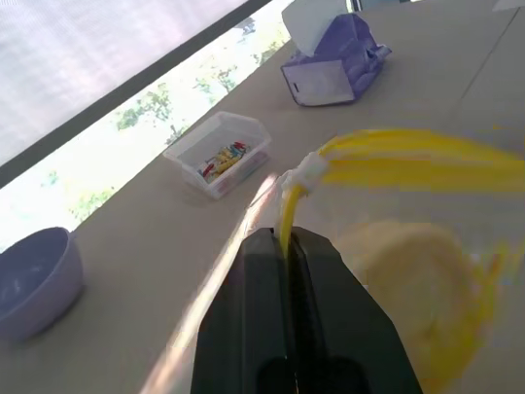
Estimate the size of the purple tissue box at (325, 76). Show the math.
Physical size ≈ 12.6 cm
Edge pixels: (296, 102), (372, 35)
Size in the image = √((372 − 296)² + (102 − 35)²) = 101 px
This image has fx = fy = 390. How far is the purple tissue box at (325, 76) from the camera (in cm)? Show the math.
Distance from the camera = focal length × physical size / size in the image = 390 × 12.6 / 101 = 48.7 cm
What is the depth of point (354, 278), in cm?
7.2
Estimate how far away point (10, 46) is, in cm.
63.4
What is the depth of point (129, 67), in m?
0.763
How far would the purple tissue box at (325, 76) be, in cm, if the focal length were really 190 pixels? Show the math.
Distance from the camera = focal length × physical size / size in the image = 190 × 12.6 / 101 = 23.7 cm
